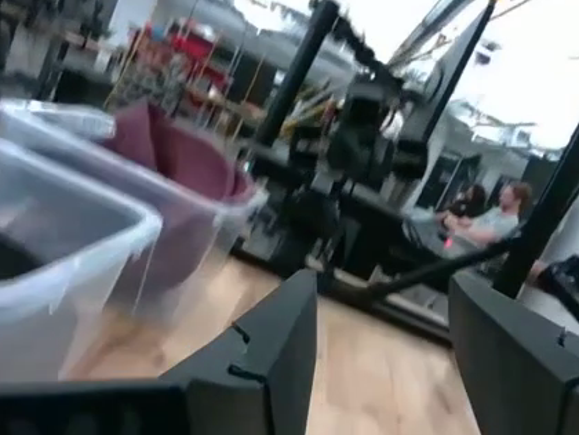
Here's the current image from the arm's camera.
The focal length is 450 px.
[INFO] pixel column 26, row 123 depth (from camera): 47.2 cm.
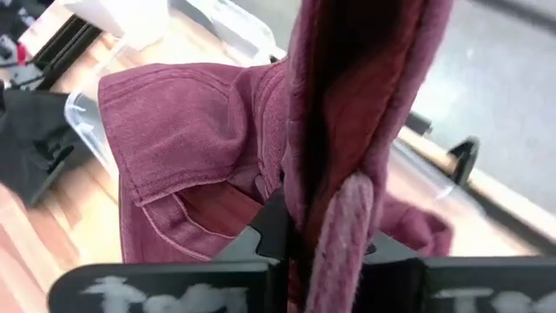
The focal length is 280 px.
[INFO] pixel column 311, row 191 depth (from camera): 8.3 cm.
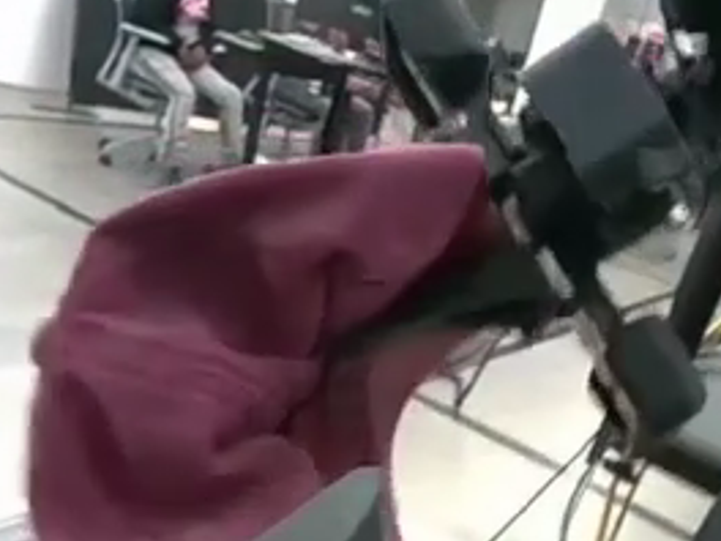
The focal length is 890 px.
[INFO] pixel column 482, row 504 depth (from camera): 257.2 cm.
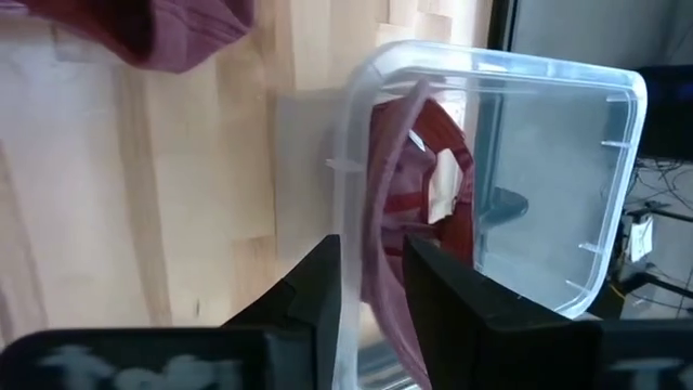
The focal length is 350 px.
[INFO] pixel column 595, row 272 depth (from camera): 28.0 cm.
